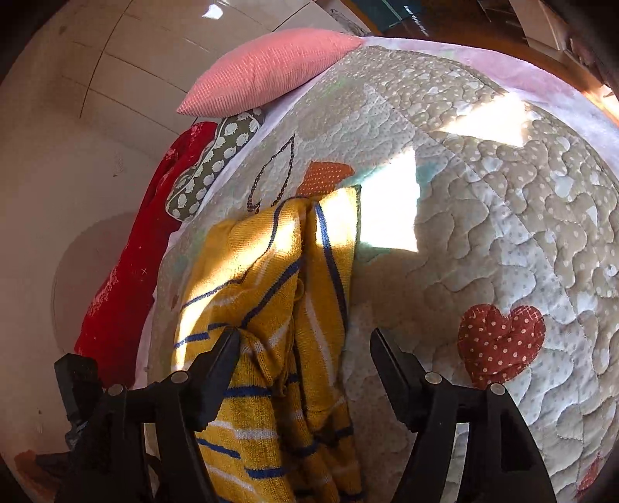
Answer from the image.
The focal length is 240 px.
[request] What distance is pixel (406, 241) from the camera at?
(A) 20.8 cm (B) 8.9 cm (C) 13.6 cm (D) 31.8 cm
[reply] C
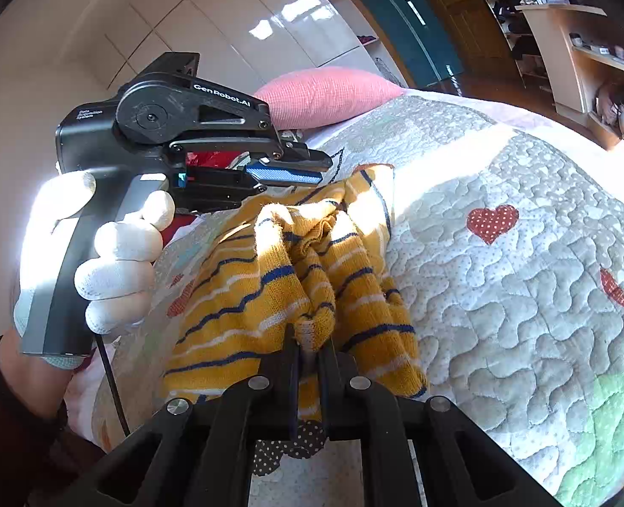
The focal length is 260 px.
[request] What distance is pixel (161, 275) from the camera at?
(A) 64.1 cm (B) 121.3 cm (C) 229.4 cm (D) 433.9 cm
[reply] A
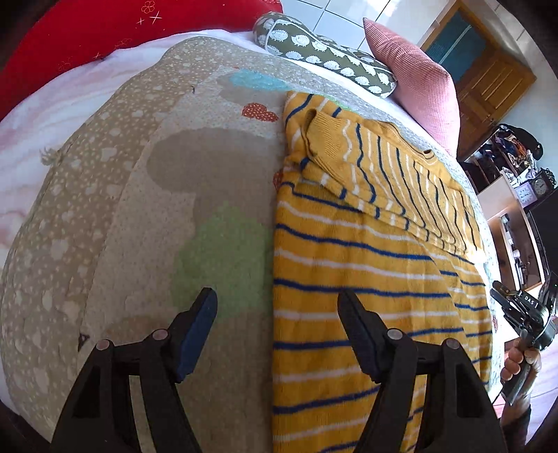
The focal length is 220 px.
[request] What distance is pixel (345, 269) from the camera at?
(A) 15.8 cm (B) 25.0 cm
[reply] A
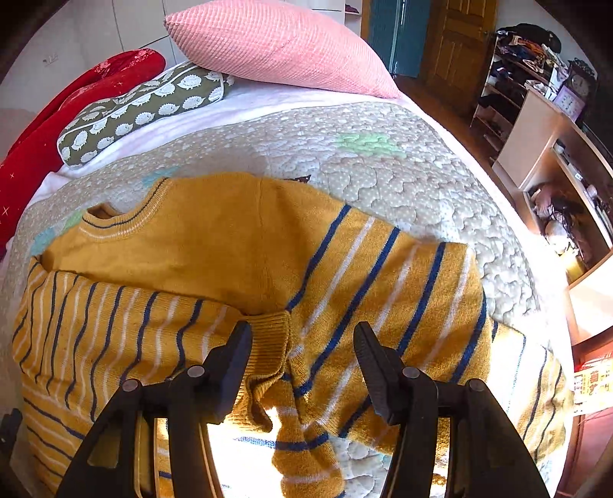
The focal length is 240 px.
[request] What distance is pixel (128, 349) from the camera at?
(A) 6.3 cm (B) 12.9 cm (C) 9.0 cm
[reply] B
